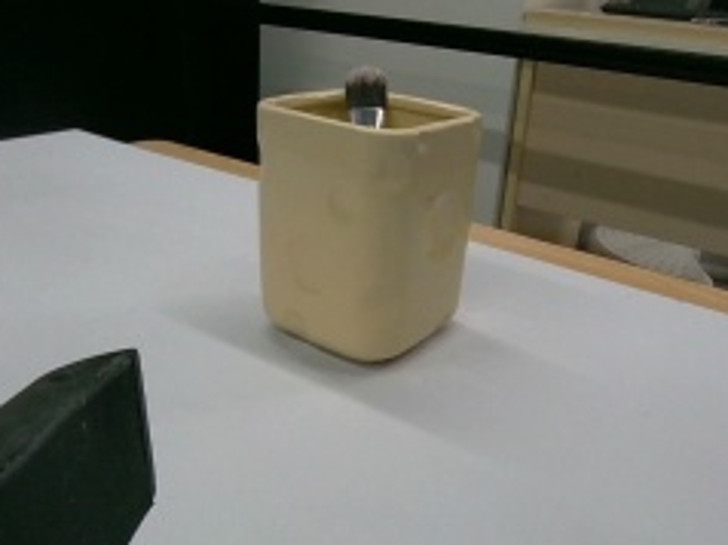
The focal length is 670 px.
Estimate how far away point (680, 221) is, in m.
1.392
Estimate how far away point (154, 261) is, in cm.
40.1
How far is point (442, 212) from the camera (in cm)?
29.2
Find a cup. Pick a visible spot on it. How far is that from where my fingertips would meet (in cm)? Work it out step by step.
Where the fingertips would meet: pixel (458, 368), depth ≈ 11.2 cm
Cup: pixel (365, 225), depth ≈ 27.0 cm
Forward = object depth − fingertip depth = 27.0 − 11.2 = 15.8 cm
Right of the fingertips ≈ -2.5 cm
Down from the fingertips ≈ -4.9 cm
Straight-line distance = √(forward² + right² + down²) = √(15.8² + (-2.5)² + (-4.9)²) = 16.7 cm
